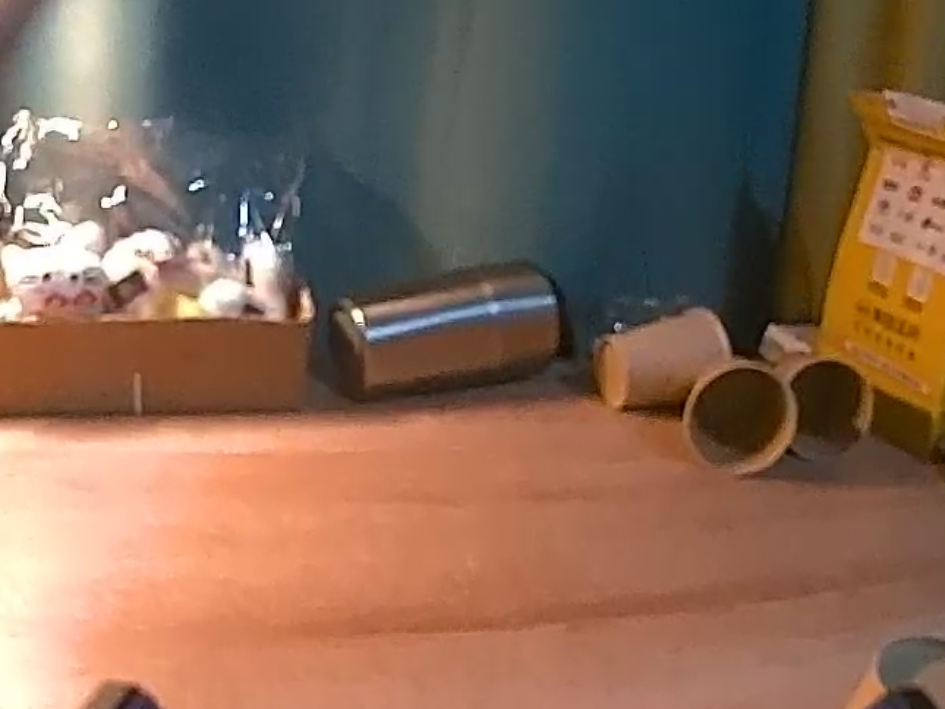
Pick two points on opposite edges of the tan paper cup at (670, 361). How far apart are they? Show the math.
True size: about 10.2 cm
Edges: (597, 386), (729, 342)
Size in the image = sqrt((729 - 597)^2 + (386 - 342)^2) = 139 px
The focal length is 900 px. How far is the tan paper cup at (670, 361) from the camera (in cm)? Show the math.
Distance = focal length * true size / size in the image = 900 * 10.2 / 139 = 66.0 cm
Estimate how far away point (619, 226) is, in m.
0.713
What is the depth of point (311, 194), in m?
0.645
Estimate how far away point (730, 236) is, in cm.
75.9
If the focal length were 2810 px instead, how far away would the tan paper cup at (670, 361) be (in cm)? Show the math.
Distance = focal length * true size / size in the image = 2810 * 10.2 / 139 = 206.2 cm
